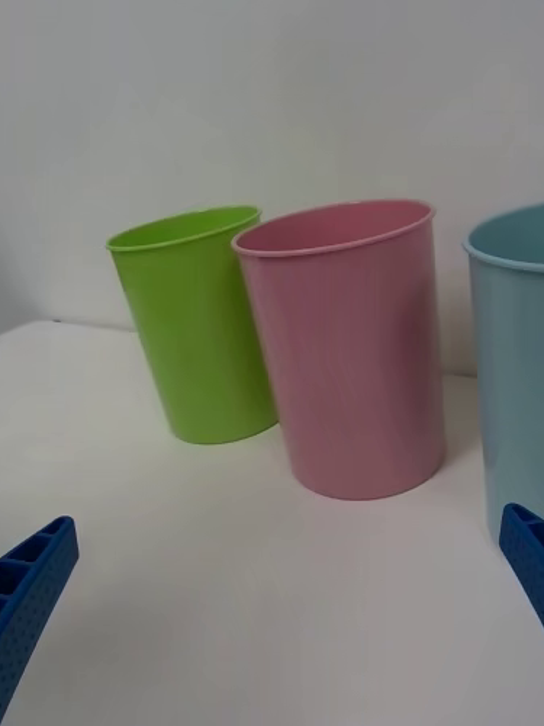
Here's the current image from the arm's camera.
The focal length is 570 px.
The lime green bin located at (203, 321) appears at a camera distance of 21.8 in.
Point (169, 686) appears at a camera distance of 14.1 in.
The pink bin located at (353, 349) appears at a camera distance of 16.6 in.
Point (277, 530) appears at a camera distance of 18.5 in.
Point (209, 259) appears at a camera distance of 20.9 in.
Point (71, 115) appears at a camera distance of 34.3 in.
